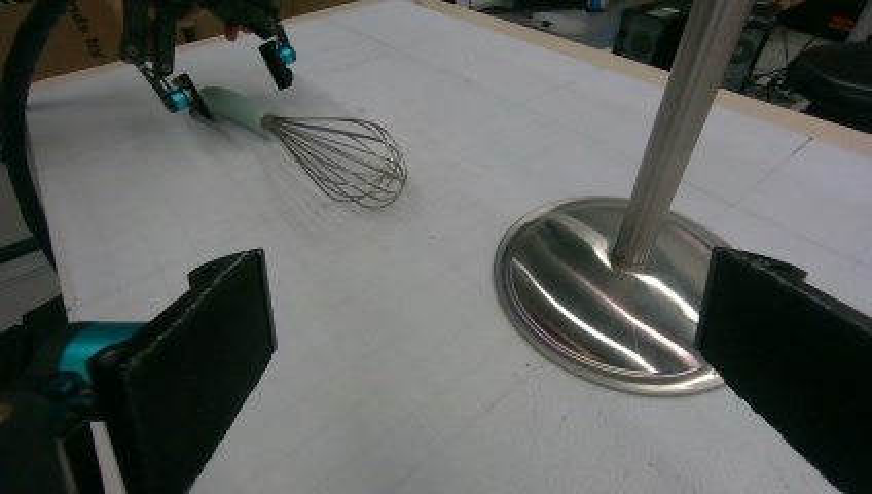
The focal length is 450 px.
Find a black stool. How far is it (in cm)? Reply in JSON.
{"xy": [831, 68], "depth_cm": 93.6}
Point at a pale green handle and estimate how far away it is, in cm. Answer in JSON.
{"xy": [231, 108], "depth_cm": 40.1}
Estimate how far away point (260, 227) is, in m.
0.30
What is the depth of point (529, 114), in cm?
40.4
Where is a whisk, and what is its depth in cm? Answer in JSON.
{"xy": [346, 153], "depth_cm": 36.9}
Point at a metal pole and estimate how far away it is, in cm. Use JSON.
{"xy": [694, 75], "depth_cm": 17.5}
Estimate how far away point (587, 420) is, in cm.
19.5
